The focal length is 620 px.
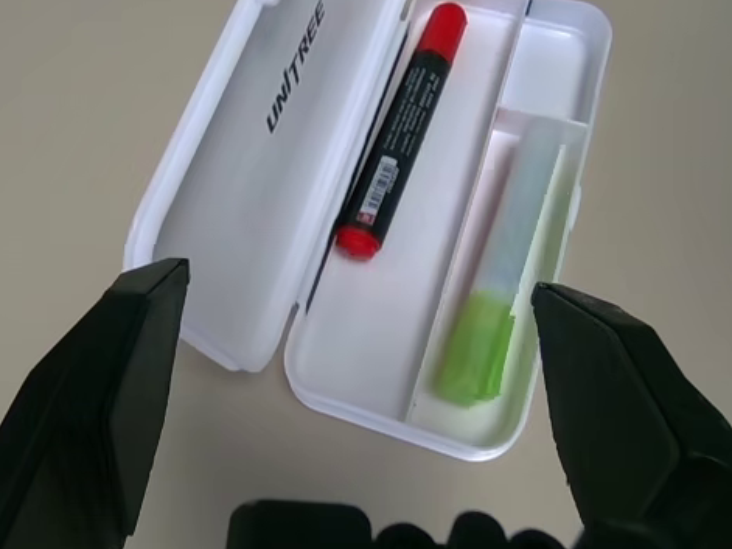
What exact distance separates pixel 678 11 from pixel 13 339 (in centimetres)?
31.5

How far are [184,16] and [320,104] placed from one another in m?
0.112

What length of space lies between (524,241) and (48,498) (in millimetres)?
197

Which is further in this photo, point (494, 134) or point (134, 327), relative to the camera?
point (494, 134)

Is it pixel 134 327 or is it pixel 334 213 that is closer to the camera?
pixel 134 327

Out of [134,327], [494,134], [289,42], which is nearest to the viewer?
[134,327]

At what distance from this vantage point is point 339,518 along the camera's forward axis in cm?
6.5

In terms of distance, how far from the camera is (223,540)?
204 millimetres

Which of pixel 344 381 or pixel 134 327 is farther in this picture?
pixel 344 381

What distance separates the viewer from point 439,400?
21.9cm

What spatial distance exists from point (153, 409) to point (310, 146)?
14.6 centimetres

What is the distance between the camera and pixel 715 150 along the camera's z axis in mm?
255

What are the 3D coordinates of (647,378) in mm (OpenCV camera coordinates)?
(39, 15, 89)

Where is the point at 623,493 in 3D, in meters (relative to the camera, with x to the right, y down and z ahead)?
(0.036, 0.031, 0.089)

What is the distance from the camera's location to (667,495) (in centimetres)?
8.0

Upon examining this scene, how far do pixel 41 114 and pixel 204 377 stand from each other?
150 millimetres

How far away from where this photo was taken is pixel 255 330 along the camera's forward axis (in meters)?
0.207

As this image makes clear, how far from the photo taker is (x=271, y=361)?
22.4cm

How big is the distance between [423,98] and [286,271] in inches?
3.62

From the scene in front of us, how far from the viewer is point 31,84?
275mm

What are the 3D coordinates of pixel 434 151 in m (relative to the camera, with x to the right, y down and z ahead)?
(0.027, -0.050, 0.253)

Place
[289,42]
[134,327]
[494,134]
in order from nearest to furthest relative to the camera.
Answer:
[134,327] < [289,42] < [494,134]

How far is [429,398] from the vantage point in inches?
8.62
